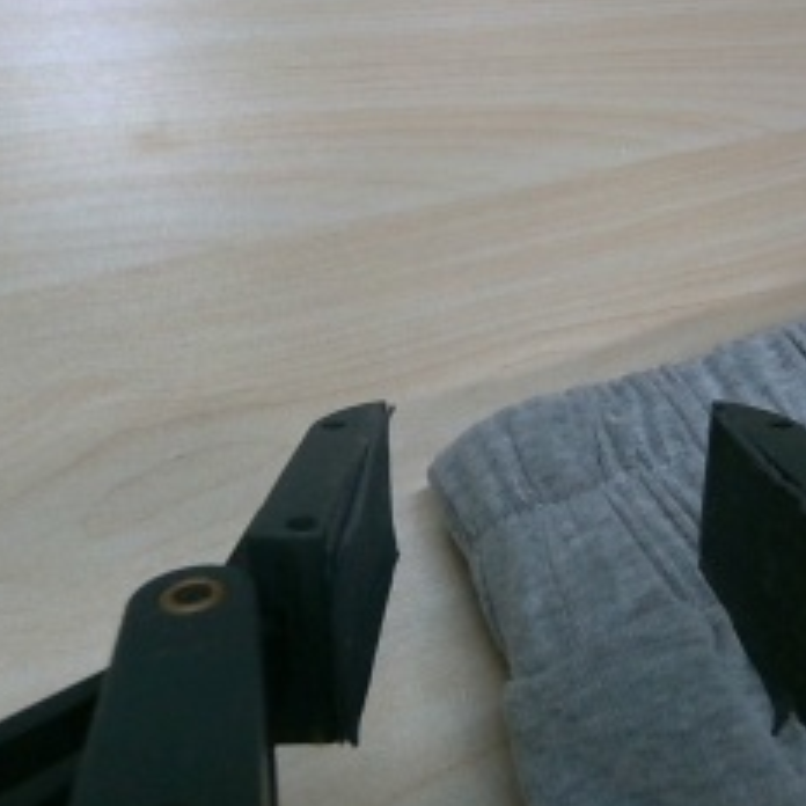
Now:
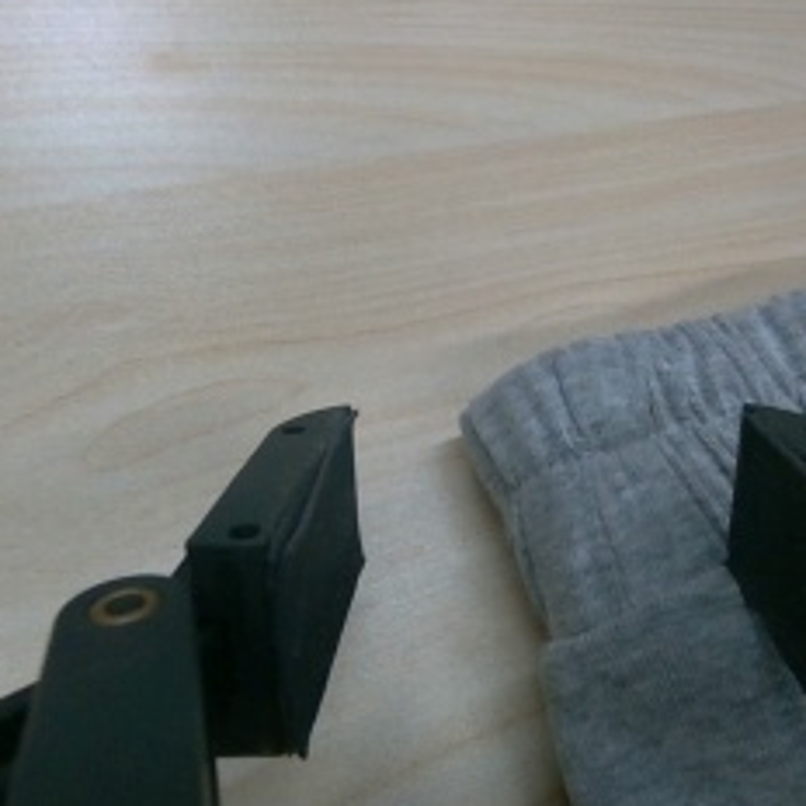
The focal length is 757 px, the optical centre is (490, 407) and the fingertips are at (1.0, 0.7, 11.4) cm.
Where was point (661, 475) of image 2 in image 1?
[607, 522]
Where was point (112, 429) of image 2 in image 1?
[110, 495]
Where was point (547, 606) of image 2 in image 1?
[507, 647]
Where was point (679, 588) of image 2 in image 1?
[622, 629]
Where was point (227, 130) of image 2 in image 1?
[208, 203]
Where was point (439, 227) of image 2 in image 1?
[409, 285]
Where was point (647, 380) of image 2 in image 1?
[596, 433]
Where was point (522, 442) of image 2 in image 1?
[480, 497]
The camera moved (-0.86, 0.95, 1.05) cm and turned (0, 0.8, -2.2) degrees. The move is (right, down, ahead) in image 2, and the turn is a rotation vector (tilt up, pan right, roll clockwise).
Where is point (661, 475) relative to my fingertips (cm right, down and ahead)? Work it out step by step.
In image 1: (607, 522)
Lens distortion: small
With the camera's turn undone = (607, 522) rotated by (0, -0.8, 2.2) degrees = (592, 526)
Disparity in x = 592 - 661 = -69 px
Pixels from centre = 592 - 490 = 102 px
Depth = (focal length × move right - pixels from centre × move ahead) / disparity = (757 × (-0.86) - 102 × 1.05) / (-69) = (-651.02 - 107.1) / (-69) = -758.12 / (-69) = 11.0 cm
Right of the camera = (x - centre x) × depth / focal length = (661 - 490) × 11.0 / 757 = 2.5 cm
Down from the camera = (y - centre y) × depth / focal length = (475 - 407) × 11.0 / 757 = 1.0 cm
From the fingertips = (right, down, depth) - fingertips = (2.5, 1.0, 11.0) - (1.0, 0.7, 11.4) = (1.5, 0.3, -0.4) cm
If I closed now, would that point be between the fingertips? yes
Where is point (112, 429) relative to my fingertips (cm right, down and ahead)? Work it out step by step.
In image 1: (110, 495)
Lens distortion: small
With the camera's turn undone = (110, 495) rotated by (0, -0.8, 2.2) degrees = (94, 481)
Disparity in y = 481 - 429 = 52 px
Pixels from centre = 481 - 407 = 74 px
Depth = (focal length × move down - pixels from centre × move ahead) / disparity = (757 × 0.95 - 74 × 1.05) / 52 = (719.15 - 77.7) / 52 = 641.45 / 52 = 12.3 cm
Right of the camera = (x - centre x) × depth / focal length = (112 - 490) × 12.3 / 757 = -6.1 cm
Down from the camera = (y - centre y) × depth / focal length = (429 - 407) × 12.3 / 757 = 0.4 cm
From the fingertips = (right, down, depth) - fingertips = (-6.1, 0.4, 12.3) - (1.0, 0.7, 11.4) = (-7.1, -0.3, 0.9) cm
If I closed now, would that point be between the fingertips? no
